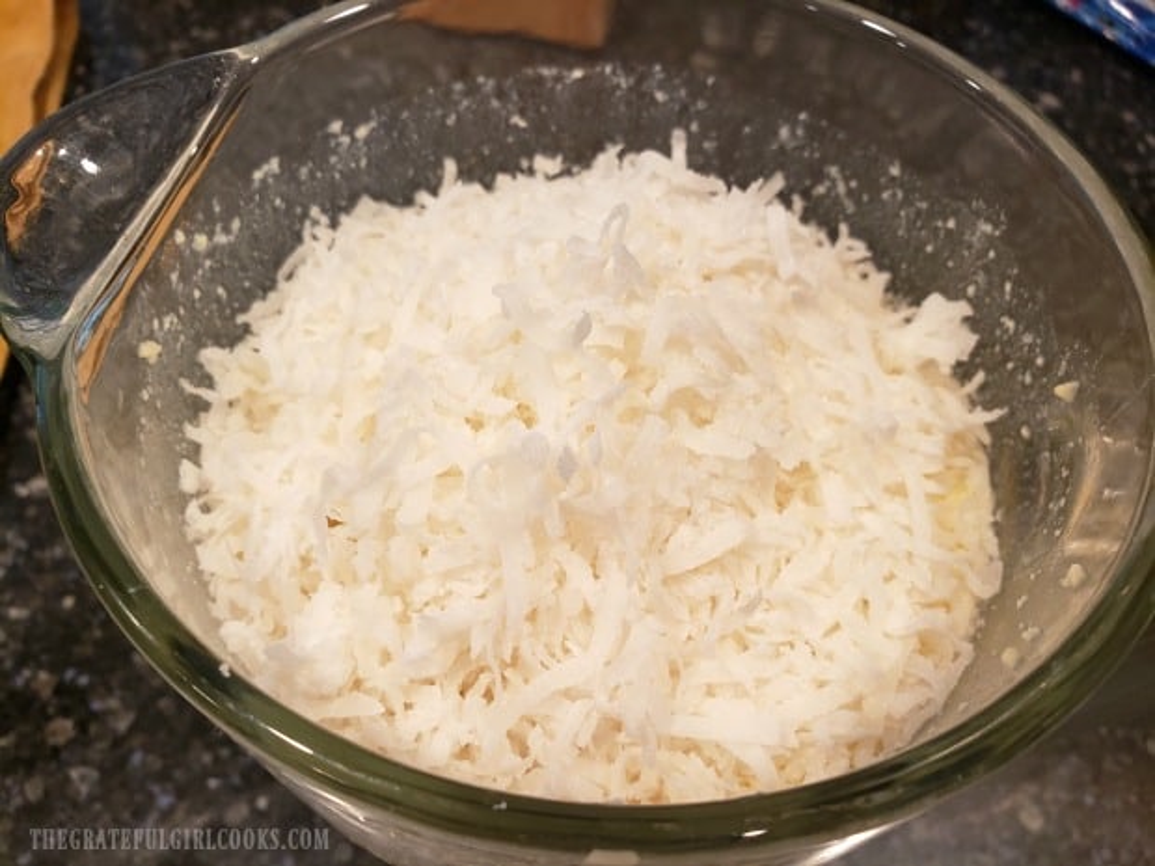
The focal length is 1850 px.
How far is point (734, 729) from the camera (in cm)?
30.0
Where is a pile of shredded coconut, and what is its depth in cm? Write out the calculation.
Pixel: (595, 488)
Endpoints: (192, 438), (991, 527)
Size in the image = √((991 - 192)² + (527 - 438)²) = 804 px
Actual size ≈ 14.0 cm
Distance = focal length × actual size / size in the image = 1850 × 14.0 / 804 = 32.2 cm
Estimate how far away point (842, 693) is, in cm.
30.7
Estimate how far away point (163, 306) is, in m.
0.349
